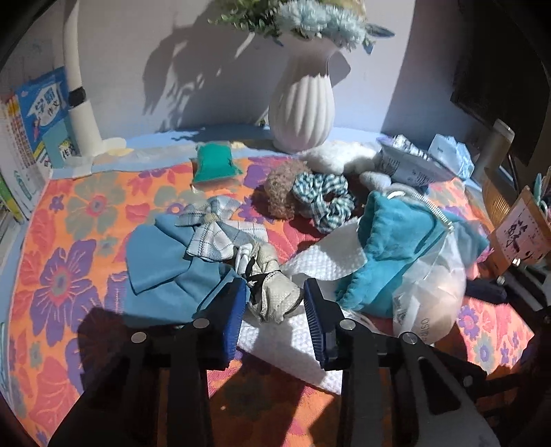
Prompt: I'd like the distance from the camera to the spot at <217, 304>.
1: 16.1 cm 2: 9.3 cm
Response: 2

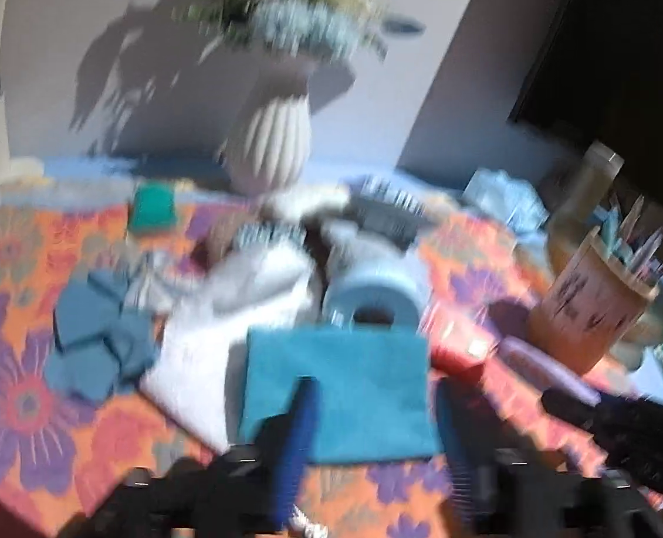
Prompt: I'd like the distance from the camera to the spot at <389, 536>.
1: 15.5 cm 2: 7.4 cm
Response: 1

